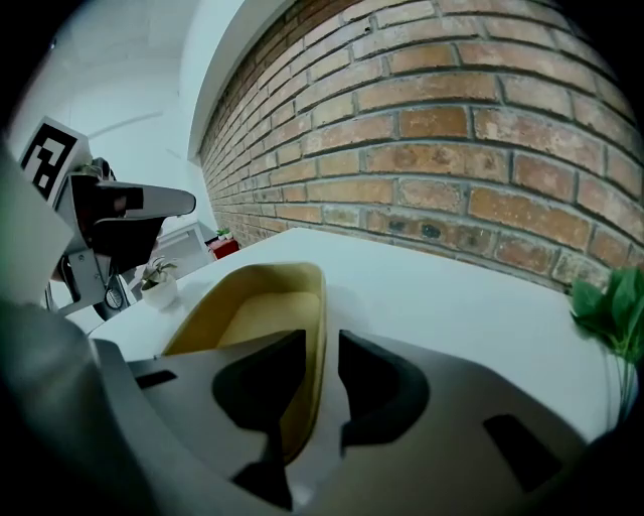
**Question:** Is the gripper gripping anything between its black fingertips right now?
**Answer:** No, nothing appears gripped

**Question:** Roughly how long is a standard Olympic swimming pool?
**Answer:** 50 metres

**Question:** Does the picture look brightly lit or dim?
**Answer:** Brightly lit

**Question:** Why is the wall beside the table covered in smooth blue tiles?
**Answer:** It isn't tiled in blue; the wall beside the table is made of reddish-brown and tan bricks.

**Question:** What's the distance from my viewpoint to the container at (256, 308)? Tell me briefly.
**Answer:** It's about 158 mm away.

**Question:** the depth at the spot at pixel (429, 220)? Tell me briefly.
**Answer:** Close to 220 mm.

